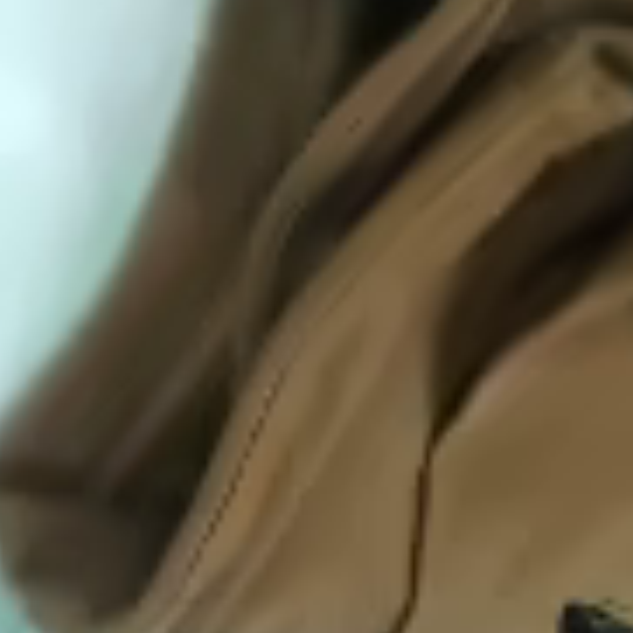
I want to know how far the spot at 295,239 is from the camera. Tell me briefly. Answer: The spot at 295,239 appears at a camera distance of 31.4 centimeters.
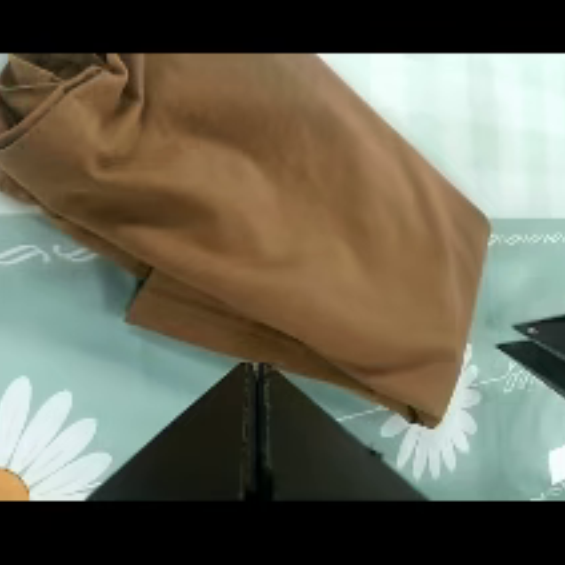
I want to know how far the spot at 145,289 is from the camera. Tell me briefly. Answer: The spot at 145,289 appears at a camera distance of 32.9 centimeters.
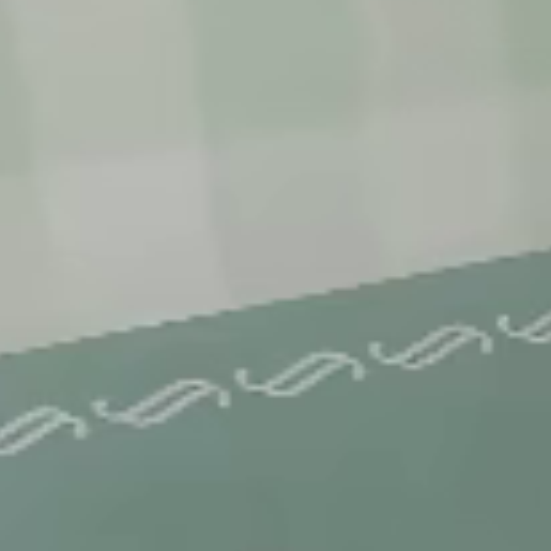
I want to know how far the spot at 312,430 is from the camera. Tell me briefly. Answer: The spot at 312,430 appears at a camera distance of 31.1 centimeters.
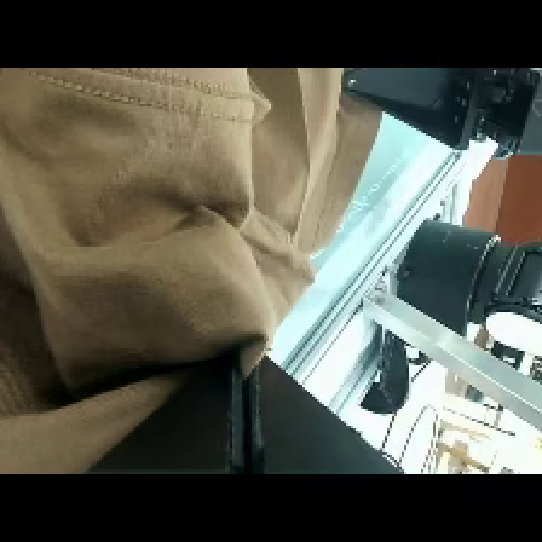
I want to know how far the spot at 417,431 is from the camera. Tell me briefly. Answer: The spot at 417,431 appears at a camera distance of 96.5 centimeters.
